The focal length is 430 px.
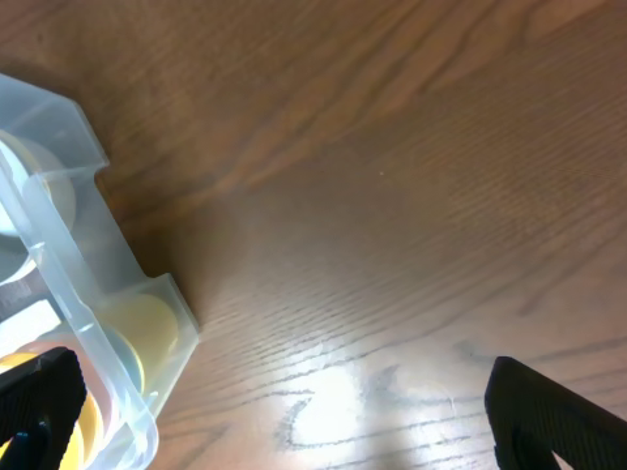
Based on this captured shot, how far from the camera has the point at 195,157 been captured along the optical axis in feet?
1.08

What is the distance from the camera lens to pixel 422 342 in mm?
339

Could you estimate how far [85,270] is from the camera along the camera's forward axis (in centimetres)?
22.4

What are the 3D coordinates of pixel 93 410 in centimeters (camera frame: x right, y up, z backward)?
(-11.3, -9.0, -20.8)

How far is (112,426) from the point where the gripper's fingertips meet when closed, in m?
0.17

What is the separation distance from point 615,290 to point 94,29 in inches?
17.15

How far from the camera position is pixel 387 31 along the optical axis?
29.9 cm

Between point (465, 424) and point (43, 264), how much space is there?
0.33 m

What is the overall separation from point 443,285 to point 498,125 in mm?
120

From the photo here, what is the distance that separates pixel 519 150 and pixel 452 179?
0.156 ft

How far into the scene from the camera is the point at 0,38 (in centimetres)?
32.6

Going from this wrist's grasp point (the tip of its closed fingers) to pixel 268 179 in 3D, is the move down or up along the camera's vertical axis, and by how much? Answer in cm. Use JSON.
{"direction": "up", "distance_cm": 7.7}

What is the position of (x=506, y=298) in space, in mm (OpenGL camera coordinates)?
(142, -47, -326)

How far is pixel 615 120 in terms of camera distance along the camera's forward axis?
0.30 metres

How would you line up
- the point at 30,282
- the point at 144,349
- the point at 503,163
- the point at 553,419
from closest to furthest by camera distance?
1. the point at 553,419
2. the point at 144,349
3. the point at 503,163
4. the point at 30,282

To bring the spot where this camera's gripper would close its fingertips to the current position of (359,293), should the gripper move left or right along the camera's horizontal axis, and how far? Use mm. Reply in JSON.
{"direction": "right", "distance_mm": 44}

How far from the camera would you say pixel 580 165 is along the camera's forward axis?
30.4cm

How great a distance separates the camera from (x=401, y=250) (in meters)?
0.33

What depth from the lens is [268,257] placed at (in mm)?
338

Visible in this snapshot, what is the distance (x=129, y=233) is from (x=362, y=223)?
0.19 m

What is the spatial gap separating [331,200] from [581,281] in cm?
18.8

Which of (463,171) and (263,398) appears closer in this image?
(463,171)

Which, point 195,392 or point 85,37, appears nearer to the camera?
point 85,37

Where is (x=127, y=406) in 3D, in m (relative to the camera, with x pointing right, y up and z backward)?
(-0.100, -0.092, -0.218)

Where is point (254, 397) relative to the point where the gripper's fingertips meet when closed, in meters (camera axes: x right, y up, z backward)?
(-0.044, -0.106, -0.268)

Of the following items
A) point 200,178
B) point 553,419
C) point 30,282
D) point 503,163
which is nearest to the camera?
point 553,419

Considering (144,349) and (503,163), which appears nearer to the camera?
(144,349)
